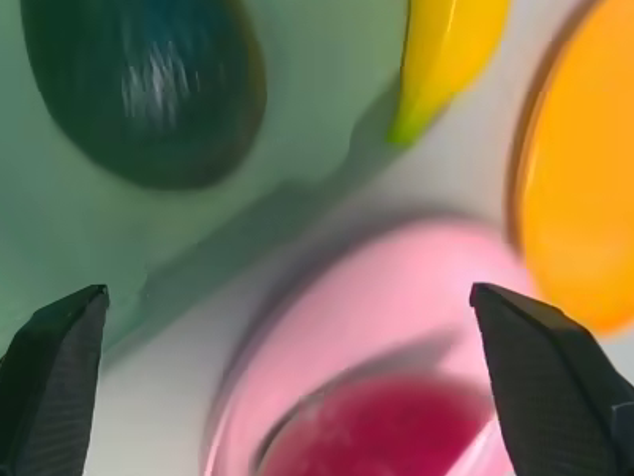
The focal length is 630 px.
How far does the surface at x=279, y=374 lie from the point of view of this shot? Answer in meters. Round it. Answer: 0.23
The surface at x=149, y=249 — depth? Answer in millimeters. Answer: 194
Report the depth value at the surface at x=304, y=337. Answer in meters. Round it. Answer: 0.24
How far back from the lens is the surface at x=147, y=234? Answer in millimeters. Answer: 193
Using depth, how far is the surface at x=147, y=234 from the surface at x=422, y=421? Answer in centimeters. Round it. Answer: 12
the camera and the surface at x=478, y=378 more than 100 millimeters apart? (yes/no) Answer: yes
